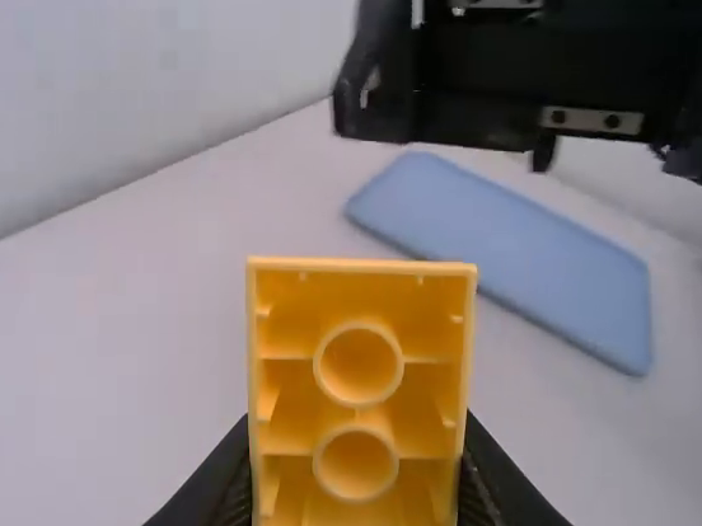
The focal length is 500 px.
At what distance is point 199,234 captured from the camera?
1.564ft

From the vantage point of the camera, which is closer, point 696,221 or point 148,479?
point 148,479

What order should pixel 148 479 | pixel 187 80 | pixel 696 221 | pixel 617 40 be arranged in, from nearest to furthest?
pixel 617 40
pixel 148 479
pixel 187 80
pixel 696 221

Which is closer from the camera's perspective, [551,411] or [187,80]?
[551,411]

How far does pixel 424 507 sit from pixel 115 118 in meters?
0.49

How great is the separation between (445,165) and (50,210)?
53.0 centimetres

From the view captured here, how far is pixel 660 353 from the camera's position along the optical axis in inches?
22.16

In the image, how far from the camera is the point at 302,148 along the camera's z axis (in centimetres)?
67.0

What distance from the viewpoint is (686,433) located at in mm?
475

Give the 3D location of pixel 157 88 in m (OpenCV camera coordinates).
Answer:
(-0.194, -0.174, 0.491)

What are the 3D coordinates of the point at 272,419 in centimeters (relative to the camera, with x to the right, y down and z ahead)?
(-1.2, 2.4, 7.5)

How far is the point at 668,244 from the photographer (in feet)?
2.62

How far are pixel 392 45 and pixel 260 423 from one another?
5.56 inches

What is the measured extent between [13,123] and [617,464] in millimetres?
563

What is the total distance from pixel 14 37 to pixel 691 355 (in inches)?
28.83

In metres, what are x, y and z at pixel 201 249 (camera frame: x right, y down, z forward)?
(-0.139, -0.012, 0.462)

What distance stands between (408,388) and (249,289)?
0.03 metres

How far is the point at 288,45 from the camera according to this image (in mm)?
652

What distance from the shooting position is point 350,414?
0.244 ft

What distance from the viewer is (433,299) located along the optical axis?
7.1 centimetres

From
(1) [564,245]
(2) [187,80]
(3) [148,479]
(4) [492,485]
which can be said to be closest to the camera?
(4) [492,485]

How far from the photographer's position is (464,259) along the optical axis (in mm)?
577

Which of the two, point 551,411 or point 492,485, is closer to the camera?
point 492,485
